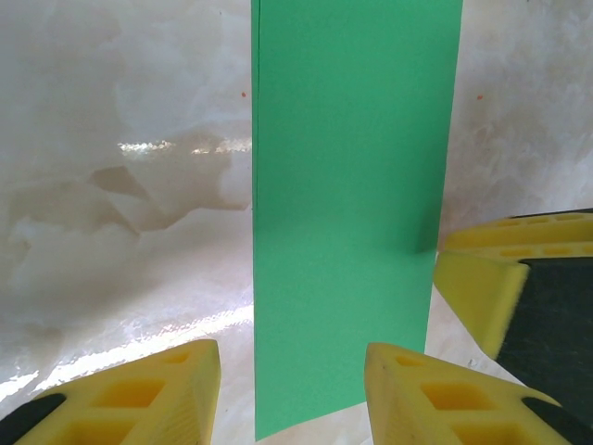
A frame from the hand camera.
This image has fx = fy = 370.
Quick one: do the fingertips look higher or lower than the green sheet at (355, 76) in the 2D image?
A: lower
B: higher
A: lower

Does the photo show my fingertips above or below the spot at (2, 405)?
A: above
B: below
A: above

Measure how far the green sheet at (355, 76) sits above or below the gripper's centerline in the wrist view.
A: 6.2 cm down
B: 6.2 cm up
B: 6.2 cm up

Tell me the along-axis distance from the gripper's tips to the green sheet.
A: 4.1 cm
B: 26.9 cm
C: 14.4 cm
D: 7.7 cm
D: 7.7 cm

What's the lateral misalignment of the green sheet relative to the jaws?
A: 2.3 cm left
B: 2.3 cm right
B: 2.3 cm right

